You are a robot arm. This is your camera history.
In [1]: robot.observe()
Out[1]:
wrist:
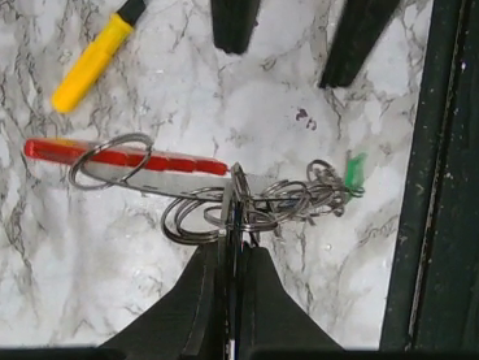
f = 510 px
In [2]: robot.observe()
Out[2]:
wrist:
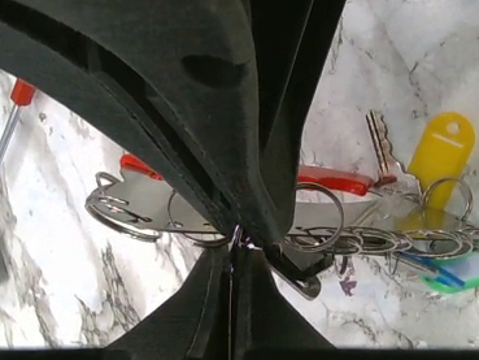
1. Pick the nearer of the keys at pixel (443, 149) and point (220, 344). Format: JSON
{"result": "point (220, 344)"}
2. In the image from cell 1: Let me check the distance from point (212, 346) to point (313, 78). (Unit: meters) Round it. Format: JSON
{"result_m": 0.33}
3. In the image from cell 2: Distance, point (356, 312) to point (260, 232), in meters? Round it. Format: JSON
{"result_m": 0.15}
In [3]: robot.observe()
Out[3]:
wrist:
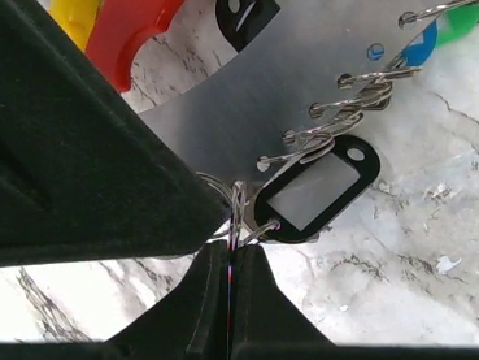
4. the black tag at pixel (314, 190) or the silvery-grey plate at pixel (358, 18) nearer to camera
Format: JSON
{"result": "silvery-grey plate"}
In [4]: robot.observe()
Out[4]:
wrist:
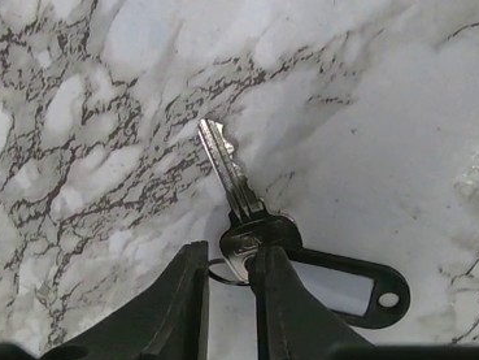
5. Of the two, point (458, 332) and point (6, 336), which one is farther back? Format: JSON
{"result": "point (6, 336)"}
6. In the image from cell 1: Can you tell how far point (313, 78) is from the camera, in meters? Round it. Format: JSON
{"result_m": 0.40}
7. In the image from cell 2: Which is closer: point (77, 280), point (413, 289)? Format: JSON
{"result": "point (413, 289)"}
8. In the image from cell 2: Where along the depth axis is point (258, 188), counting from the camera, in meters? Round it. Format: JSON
{"result_m": 0.11}
